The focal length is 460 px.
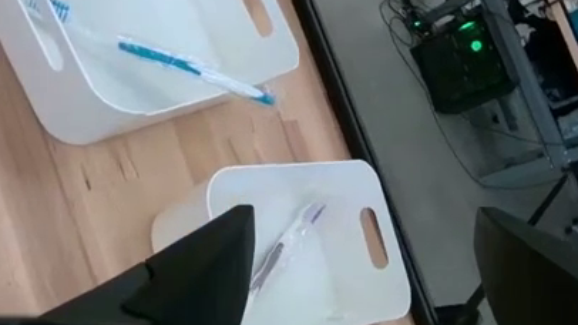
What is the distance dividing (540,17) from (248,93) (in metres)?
3.314

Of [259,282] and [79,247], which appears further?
[259,282]

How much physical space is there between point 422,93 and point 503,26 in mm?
646

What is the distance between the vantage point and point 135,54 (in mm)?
376

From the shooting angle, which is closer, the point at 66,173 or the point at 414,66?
the point at 66,173

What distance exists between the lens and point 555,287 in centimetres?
7.3

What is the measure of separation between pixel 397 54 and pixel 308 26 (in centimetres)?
243.9

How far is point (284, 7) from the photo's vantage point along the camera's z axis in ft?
1.805

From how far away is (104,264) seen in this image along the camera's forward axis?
31.2 centimetres

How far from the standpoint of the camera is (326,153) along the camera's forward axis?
0.519 m

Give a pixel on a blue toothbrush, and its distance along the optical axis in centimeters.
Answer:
(187,64), 34.7 centimeters

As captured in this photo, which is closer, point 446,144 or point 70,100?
point 70,100

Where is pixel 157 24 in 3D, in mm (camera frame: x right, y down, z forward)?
(-112, -118, 399)

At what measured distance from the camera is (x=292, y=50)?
0.394 metres

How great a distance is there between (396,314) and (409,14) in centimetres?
307.9

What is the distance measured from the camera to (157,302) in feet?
0.210

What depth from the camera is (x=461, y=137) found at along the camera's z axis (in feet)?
10.322

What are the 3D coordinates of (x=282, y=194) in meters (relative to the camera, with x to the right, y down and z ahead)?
(-0.005, 0.029, 0.430)
